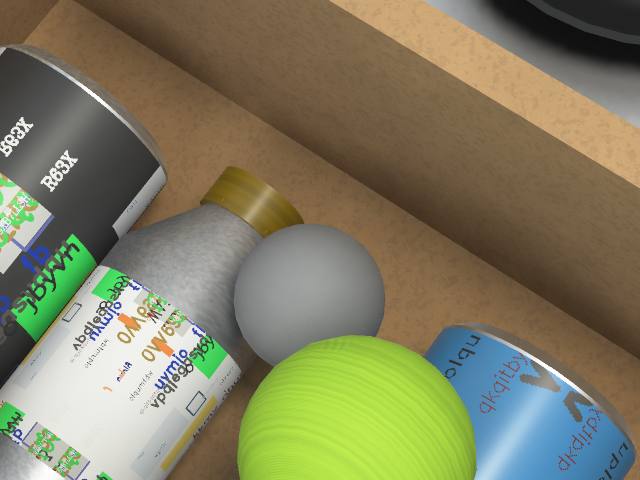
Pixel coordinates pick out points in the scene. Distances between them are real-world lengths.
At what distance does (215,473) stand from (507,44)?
0.173m

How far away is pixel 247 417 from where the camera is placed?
0.411 meters

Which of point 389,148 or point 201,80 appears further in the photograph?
point 201,80

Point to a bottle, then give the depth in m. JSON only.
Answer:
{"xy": [141, 346], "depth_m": 0.471}

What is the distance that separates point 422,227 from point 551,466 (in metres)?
0.116

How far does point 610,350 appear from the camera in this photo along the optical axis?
51.8 cm

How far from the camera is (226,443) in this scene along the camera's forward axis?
0.515 meters

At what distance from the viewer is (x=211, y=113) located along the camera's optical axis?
0.554 metres

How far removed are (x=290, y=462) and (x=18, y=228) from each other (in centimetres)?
12.9

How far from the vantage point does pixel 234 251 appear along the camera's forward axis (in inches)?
19.25

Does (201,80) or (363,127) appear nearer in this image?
(363,127)

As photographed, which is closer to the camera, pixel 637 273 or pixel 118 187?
pixel 637 273

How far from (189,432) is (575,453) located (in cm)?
11.2

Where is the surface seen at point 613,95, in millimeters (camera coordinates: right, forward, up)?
(97, 551, 48)

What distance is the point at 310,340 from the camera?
0.455m

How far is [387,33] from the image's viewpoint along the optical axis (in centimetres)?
43.0

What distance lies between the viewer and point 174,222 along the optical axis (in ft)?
1.621

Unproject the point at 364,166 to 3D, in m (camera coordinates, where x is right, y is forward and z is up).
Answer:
(0.014, 0.527, 0.023)
